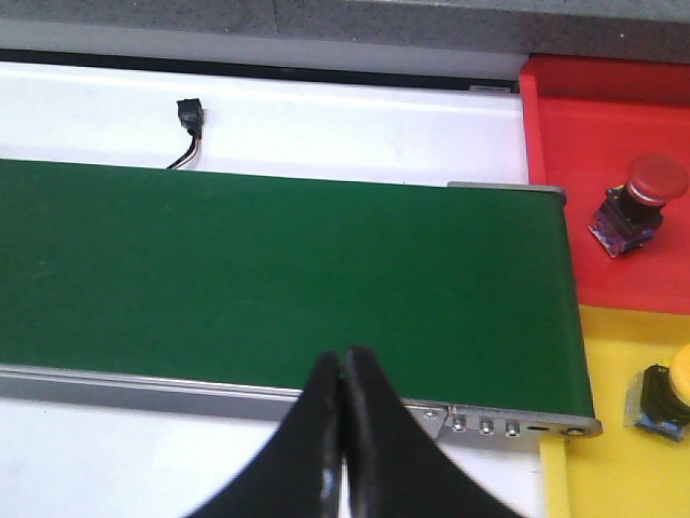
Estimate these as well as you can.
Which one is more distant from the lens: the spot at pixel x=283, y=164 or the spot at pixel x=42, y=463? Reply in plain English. The spot at pixel x=283, y=164 is the farther one.
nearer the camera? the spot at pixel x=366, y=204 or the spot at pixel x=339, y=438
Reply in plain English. The spot at pixel x=339, y=438 is nearer the lens.
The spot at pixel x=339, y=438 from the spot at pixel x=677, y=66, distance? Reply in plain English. approx 19.7 inches
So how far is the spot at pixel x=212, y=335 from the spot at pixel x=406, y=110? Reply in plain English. Around 11.5 inches.
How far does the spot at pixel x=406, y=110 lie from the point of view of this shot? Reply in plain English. 19.6 inches or so.
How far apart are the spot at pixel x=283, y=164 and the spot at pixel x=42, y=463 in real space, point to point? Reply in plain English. My estimate is 11.0 inches.
